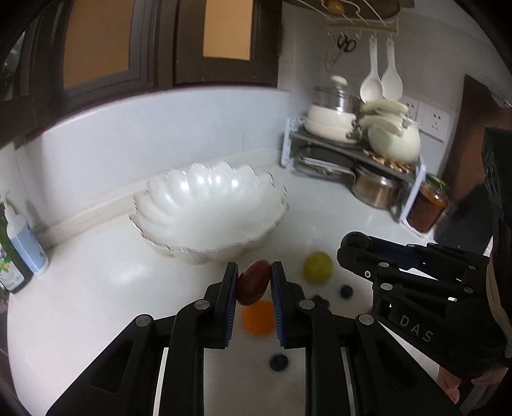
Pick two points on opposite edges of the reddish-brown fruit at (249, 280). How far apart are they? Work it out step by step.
True size ≈ 1.8 cm
Edge pixels: (239, 275), (266, 288)
Size in the image = √((266 - 239)² + (288 - 275)²) = 30 px
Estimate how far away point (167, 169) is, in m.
0.437
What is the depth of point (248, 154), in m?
0.566
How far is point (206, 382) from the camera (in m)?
0.159
